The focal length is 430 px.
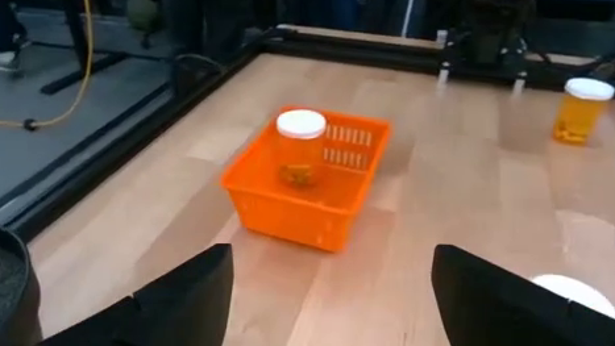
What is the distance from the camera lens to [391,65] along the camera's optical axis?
0.693m

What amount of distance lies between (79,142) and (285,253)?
6.582 feet

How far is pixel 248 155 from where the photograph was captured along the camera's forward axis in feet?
1.234

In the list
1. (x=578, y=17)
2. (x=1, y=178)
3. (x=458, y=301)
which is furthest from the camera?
(x=1, y=178)

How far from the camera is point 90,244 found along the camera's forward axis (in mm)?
345

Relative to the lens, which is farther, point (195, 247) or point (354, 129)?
point (354, 129)

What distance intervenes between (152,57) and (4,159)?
4.529ft

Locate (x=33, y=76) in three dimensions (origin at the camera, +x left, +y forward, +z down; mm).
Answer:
(1775, 2673, -624)

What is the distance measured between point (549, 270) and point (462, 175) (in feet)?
0.443

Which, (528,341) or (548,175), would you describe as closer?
(528,341)

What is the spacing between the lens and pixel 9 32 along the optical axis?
2874 millimetres

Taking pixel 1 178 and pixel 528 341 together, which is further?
pixel 1 178

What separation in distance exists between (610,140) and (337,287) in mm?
413

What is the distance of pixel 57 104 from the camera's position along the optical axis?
2365 millimetres

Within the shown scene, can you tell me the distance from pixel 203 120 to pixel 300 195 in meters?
0.195

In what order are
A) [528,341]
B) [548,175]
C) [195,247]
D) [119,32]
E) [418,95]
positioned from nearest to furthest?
[528,341] → [195,247] → [548,175] → [418,95] → [119,32]

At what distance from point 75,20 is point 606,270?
2813mm

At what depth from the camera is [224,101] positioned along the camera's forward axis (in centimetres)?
58.1

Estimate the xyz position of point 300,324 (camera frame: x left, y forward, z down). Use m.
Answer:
(0.005, 0.293, 0.105)

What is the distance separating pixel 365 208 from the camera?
0.401m

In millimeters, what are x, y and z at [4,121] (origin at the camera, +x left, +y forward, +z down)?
(1604, 2165, -273)

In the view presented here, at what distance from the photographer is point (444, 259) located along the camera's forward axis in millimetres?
100

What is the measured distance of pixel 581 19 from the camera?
3.087 feet
